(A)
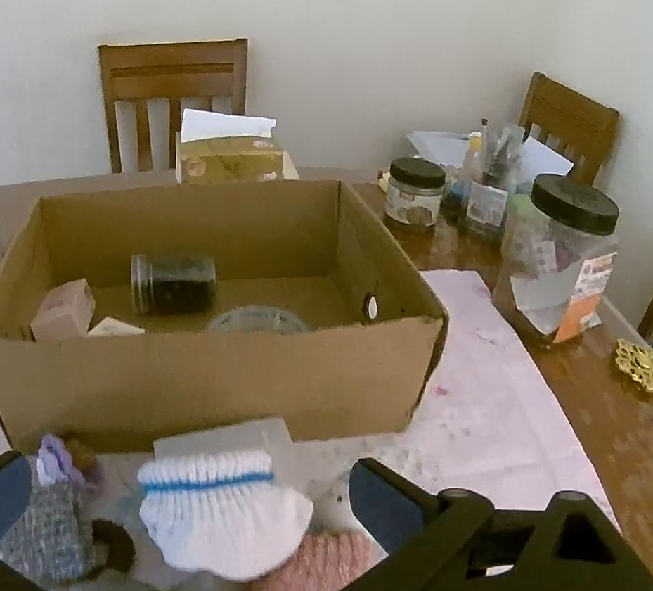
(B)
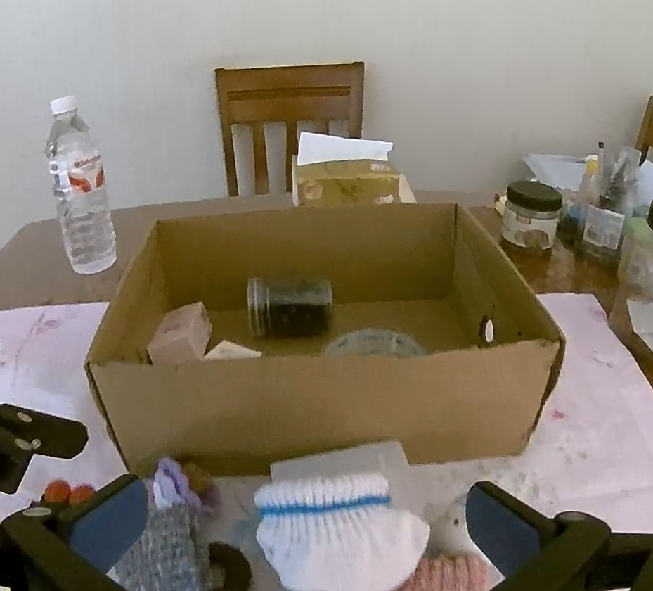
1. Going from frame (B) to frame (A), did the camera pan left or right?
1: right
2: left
1
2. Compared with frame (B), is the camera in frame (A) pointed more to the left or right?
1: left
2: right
2
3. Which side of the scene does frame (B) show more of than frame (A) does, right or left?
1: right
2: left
2
